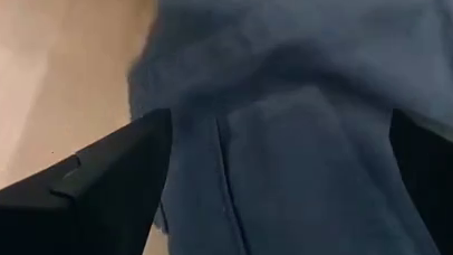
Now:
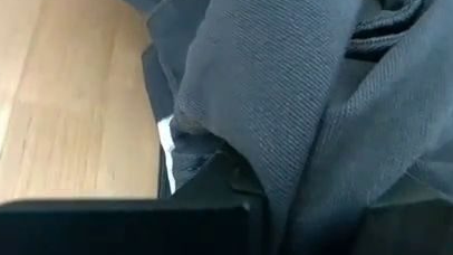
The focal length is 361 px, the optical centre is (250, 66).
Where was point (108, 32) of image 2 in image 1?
out of view
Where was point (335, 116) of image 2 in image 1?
moved
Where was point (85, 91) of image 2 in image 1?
[111, 48]
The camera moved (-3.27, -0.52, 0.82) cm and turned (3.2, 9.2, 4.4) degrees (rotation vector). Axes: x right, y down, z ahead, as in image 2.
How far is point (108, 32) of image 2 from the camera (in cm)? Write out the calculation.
Same point in image 1: out of view, so can't triangulate
Depth by eye ≈ 25.2 cm
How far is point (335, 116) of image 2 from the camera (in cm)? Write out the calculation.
Same point in image 1: it moved, so can't triangulate
Depth by eye ≈ 7.3 cm
